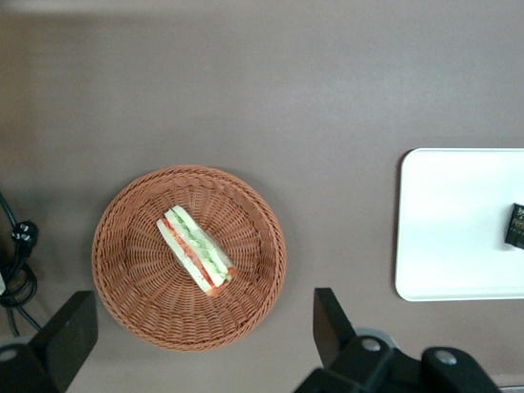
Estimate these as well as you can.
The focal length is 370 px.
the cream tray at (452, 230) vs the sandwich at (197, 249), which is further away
The cream tray

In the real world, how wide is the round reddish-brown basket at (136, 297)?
About 290 millimeters

